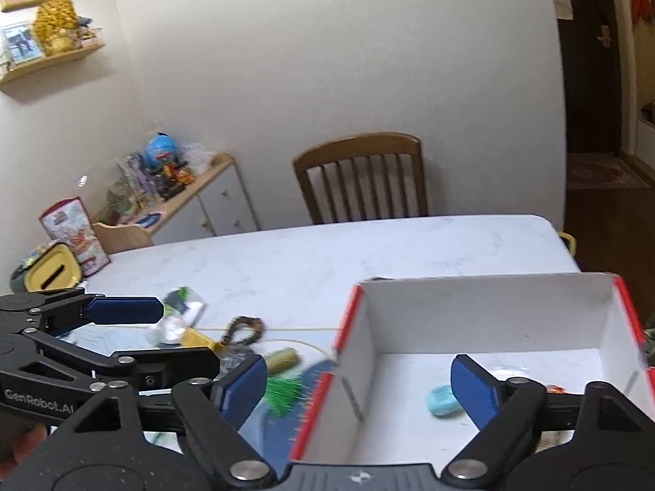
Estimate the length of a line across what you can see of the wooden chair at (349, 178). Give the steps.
Real span ≈ 43.7 cm
Edges: (298, 183), (424, 172)
Apparent span = sqrt((424 - 298)^2 + (183 - 172)^2) = 126 px
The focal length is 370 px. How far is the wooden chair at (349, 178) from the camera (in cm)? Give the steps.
Distance from the camera = focal length * real span / apparent span = 370 * 43.7 / 126 = 128.3 cm
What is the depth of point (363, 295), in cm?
39.1
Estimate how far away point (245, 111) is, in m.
1.28
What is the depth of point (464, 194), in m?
1.35
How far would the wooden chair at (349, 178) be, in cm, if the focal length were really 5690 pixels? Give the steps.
Distance from the camera = focal length * real span / apparent span = 5690 * 43.7 / 126 = 1973.4 cm
